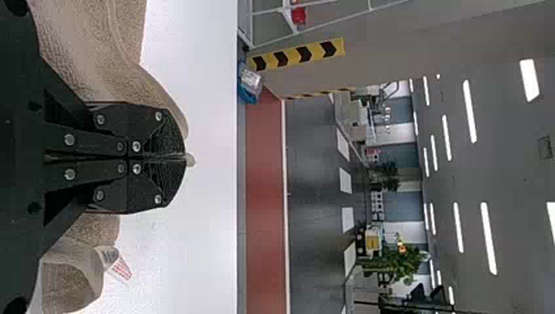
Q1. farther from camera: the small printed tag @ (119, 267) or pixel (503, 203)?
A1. pixel (503, 203)

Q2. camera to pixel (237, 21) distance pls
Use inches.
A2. 82

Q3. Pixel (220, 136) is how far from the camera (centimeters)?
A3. 40

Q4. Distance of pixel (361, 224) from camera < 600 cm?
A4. no

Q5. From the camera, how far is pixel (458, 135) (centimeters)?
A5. 667

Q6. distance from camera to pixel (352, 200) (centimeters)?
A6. 824

